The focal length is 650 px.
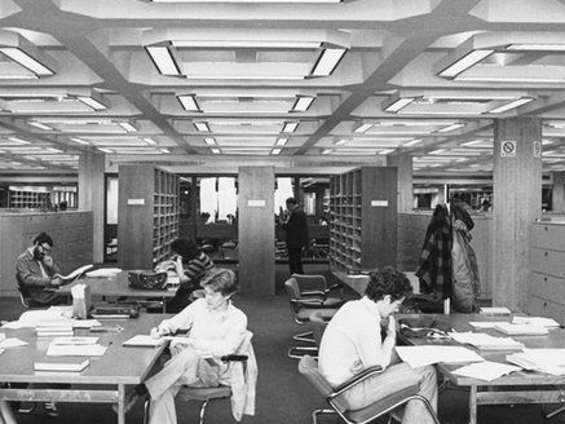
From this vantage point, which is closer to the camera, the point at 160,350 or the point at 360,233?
the point at 160,350

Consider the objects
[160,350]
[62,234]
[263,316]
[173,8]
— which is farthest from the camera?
[62,234]

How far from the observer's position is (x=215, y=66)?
8.06 m

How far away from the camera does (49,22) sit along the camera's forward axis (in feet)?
18.6

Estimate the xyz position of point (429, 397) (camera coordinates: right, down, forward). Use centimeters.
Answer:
(94, 119, 418)

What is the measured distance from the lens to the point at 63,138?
47.9ft

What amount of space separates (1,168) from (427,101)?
19.3 meters

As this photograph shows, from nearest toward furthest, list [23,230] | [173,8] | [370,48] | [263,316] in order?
[173,8] < [370,48] < [263,316] < [23,230]

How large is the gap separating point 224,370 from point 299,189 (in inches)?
605

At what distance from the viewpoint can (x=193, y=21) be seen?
18.5ft

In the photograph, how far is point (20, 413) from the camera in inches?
210

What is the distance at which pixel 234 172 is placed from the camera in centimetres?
1577

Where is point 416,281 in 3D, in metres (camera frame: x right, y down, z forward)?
(1.71, 0.89, 8.36)

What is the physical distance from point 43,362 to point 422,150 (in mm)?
14195

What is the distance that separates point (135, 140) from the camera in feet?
49.0

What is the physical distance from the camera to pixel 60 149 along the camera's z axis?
16.8 metres

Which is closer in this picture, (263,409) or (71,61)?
(263,409)

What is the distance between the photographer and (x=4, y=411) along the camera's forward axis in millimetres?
4240

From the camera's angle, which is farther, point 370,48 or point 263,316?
point 263,316

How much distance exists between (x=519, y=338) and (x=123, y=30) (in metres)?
4.89

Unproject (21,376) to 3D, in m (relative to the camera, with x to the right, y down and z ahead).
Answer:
(-1.45, 0.91, 3.50)

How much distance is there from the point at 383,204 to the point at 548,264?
12.4 ft

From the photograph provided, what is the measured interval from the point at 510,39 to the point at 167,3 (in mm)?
3297
